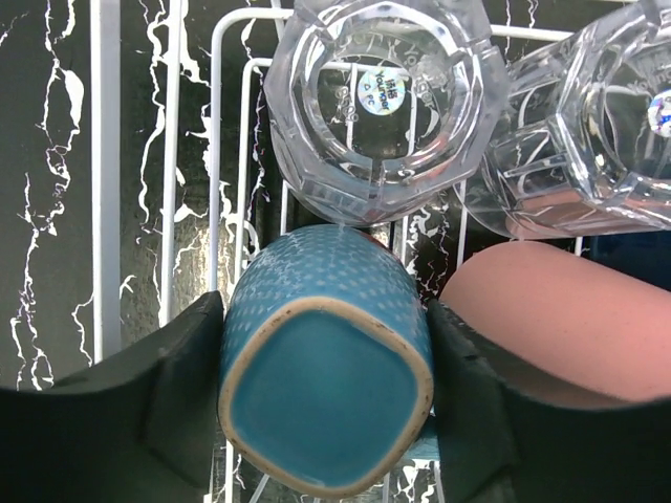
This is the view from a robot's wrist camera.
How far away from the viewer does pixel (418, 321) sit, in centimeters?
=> It's roughly 11.4 cm from the lens.
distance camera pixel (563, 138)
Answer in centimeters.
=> I'd estimate 11.5 cm.
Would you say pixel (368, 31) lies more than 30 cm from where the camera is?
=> nope
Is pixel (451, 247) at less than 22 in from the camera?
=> yep
